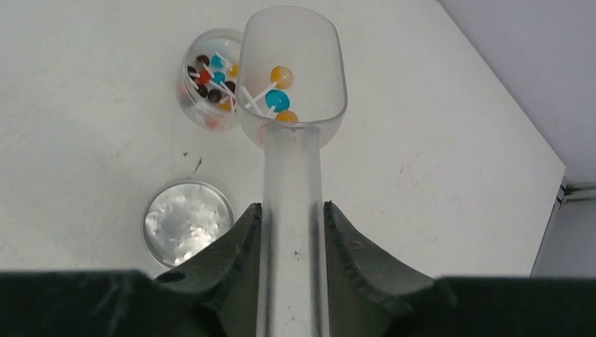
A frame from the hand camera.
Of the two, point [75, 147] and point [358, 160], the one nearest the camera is point [75, 147].
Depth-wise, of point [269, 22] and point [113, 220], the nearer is point [269, 22].
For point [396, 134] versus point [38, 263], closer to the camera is point [38, 263].
